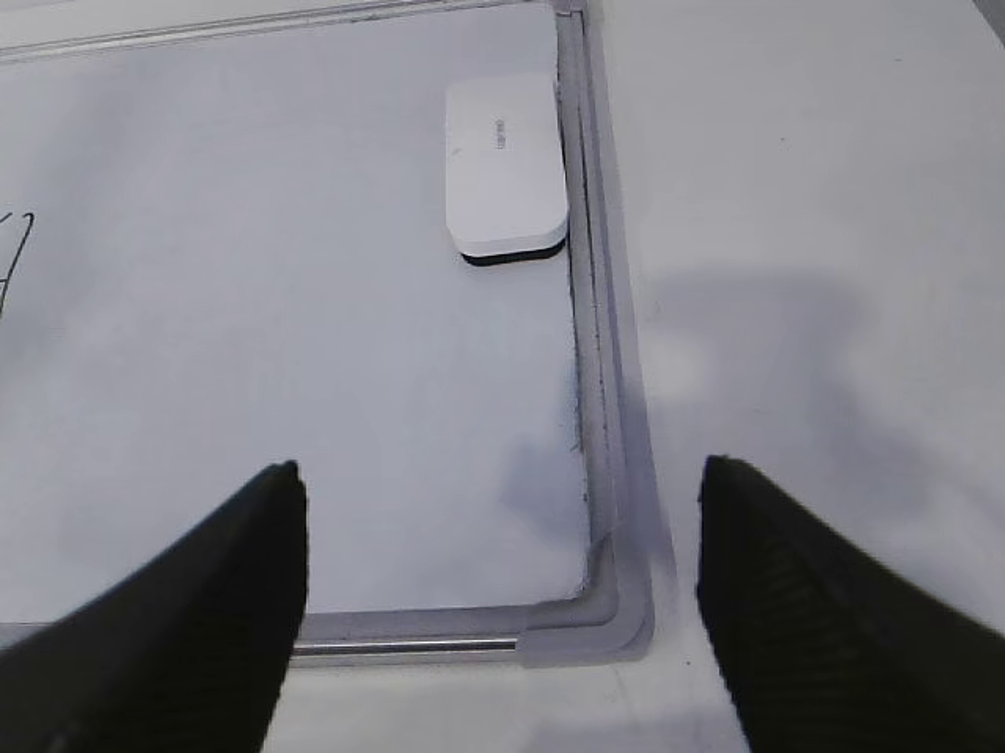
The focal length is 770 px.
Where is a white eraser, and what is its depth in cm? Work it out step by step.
Position in the image: (507, 200)
Opposite edges: (446, 174), (562, 163)
Span in pixels = √((562 − 446)² + (174 − 163)²) = 117 px
Physical span ≈ 6.0 cm
Depth = focal length × physical span / span in pixels = 770 × 6.0 / 117 = 39.5 cm
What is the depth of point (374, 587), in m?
0.308
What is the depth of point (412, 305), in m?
0.390
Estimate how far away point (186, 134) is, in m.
0.500
